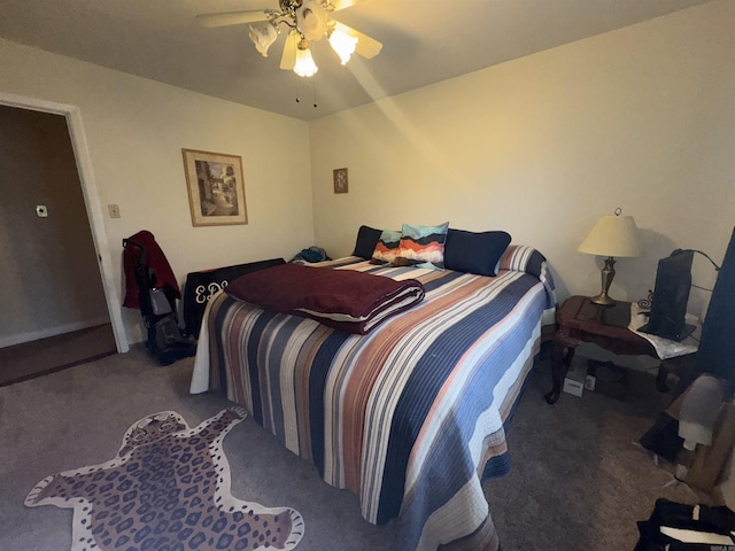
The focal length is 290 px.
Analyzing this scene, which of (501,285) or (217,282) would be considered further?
(217,282)

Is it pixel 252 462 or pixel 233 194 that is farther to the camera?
pixel 233 194

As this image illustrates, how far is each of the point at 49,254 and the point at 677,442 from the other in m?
5.03

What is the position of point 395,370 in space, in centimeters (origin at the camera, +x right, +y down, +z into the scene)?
(10, 34, 104)

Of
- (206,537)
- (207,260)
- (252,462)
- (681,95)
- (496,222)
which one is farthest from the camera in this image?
(207,260)

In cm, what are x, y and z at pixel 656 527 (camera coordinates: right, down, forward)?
(91, 79, 92)

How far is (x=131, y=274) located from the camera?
8.37 ft

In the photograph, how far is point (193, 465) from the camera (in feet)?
4.86

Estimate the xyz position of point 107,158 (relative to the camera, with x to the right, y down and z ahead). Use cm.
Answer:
(-215, -96, 243)

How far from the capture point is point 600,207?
2.13 meters

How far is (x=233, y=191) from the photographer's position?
3234mm

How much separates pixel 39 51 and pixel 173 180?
1.10m

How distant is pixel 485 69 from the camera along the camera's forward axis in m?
2.47

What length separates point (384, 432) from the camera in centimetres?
99

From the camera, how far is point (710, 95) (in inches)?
67.8

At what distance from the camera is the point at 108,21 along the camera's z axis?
5.82 ft

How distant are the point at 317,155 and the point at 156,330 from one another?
2.69m

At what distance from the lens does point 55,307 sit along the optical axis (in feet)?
9.92

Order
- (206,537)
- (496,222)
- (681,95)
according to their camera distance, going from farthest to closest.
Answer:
(496,222)
(681,95)
(206,537)

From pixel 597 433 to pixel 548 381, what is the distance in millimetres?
489

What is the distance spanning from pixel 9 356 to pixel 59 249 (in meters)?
1.06

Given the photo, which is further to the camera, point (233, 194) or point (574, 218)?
point (233, 194)

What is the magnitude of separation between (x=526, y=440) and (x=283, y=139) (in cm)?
378
